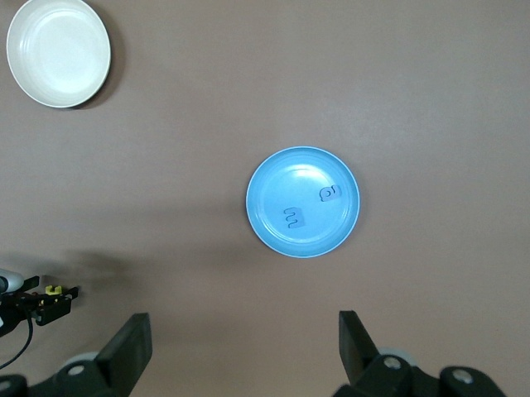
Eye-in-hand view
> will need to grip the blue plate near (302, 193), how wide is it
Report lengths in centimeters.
19.8 cm.
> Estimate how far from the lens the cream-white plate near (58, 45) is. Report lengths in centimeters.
59.1 cm.
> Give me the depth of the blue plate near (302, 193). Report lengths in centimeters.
57.5 cm.
